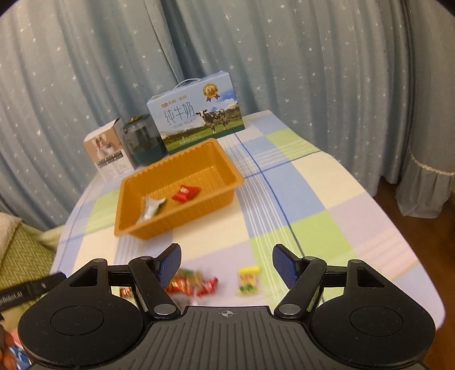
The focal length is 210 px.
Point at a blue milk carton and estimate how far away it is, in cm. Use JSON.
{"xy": [196, 117], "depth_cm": 64.2}
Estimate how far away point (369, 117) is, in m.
0.895
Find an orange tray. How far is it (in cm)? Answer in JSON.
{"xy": [227, 168], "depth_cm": 43.1}
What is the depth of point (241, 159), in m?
0.553
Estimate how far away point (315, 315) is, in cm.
5.2
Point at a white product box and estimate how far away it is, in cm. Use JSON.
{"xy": [109, 155], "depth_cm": 65.1}
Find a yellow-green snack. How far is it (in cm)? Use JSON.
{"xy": [249, 280], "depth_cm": 28.7}
